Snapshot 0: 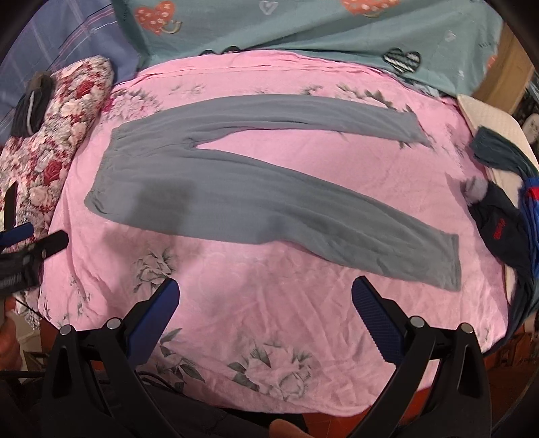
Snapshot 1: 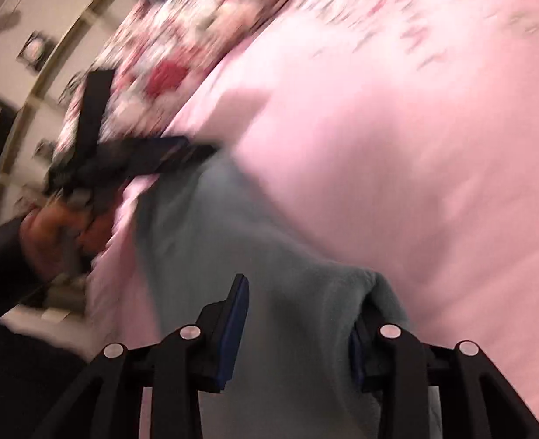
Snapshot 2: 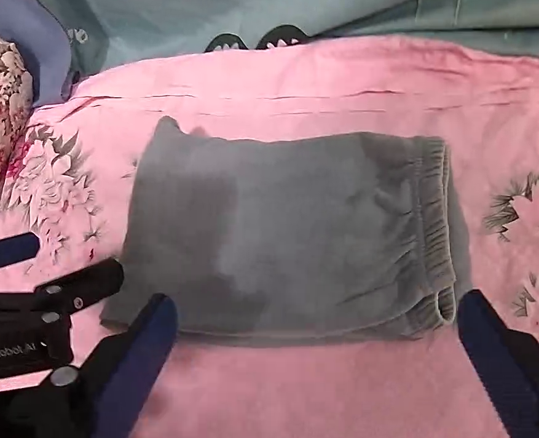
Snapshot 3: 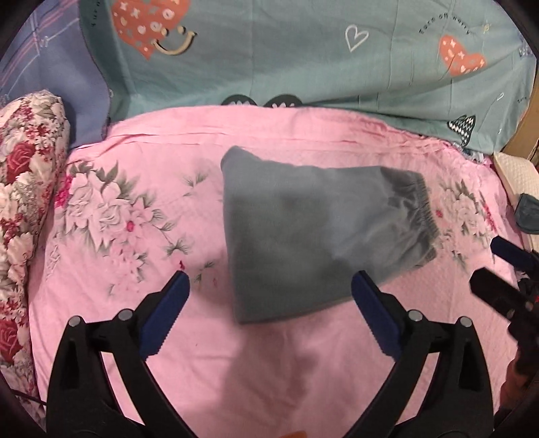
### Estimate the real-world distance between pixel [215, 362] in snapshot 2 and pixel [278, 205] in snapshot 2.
Around 4.5 inches.

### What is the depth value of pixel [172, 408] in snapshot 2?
9.0 inches.

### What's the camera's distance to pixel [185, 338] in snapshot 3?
6.3 inches from the camera.

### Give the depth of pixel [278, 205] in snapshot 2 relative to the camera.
It's about 10.0 inches away.

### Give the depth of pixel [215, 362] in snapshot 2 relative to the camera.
It's 9.4 inches away.

